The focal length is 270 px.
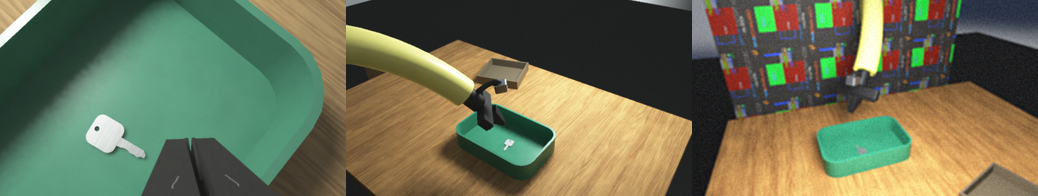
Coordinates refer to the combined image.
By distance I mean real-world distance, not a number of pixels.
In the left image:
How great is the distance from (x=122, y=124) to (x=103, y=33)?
0.077m

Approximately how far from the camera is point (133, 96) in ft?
0.699

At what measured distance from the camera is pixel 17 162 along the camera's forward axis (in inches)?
7.73

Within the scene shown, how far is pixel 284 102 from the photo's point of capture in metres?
0.207

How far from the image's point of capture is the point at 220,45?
8.94 inches

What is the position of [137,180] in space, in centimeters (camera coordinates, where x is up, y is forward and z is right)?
(-6.1, 20.0, -2.6)

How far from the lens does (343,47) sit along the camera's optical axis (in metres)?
0.237

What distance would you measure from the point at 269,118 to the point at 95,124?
0.441ft

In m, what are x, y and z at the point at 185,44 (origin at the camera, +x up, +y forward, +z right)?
(0.044, 0.225, 0.010)

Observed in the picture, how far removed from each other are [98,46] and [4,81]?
0.074 metres

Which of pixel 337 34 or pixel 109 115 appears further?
pixel 337 34

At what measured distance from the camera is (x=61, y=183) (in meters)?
0.196

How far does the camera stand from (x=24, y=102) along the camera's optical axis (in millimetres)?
206

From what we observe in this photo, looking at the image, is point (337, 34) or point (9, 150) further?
point (337, 34)

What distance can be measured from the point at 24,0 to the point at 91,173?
6.13 inches

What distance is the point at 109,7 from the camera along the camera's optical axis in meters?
0.227
